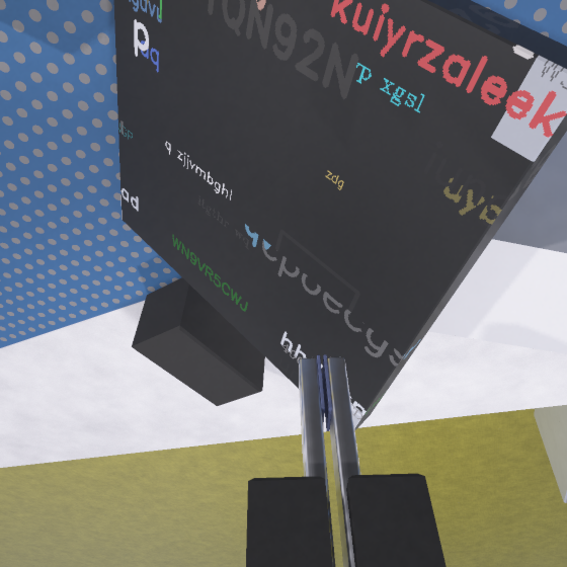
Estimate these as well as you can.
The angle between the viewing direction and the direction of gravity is 47 degrees.
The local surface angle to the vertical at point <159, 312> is 0 degrees.
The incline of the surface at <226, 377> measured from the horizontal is 0 degrees.
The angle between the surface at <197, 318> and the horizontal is 90 degrees.
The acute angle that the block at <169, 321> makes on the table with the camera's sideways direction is 56 degrees.
